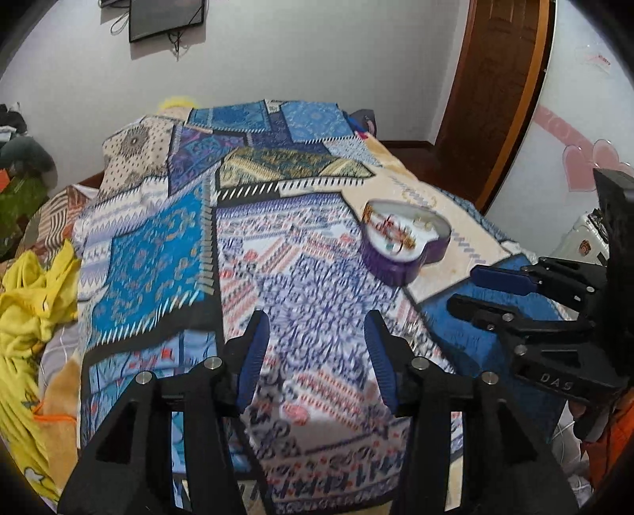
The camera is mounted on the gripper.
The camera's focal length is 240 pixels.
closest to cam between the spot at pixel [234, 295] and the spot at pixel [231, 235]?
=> The spot at pixel [234, 295].
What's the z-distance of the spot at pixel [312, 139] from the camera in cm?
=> 64.3 cm.
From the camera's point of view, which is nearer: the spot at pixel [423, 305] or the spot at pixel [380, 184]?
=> The spot at pixel [423, 305].
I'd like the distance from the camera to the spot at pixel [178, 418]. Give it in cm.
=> 11.7 cm.
